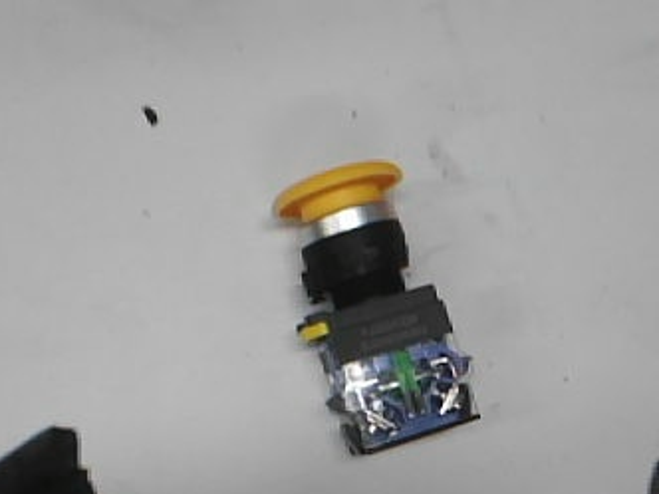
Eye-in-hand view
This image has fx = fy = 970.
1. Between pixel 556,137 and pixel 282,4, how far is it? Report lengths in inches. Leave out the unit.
3.8
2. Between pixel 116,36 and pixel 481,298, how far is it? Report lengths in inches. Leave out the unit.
5.3
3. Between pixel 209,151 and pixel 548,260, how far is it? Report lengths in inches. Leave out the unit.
4.3
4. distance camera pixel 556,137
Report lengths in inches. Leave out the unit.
12.3
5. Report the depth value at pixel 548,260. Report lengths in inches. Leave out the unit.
11.8
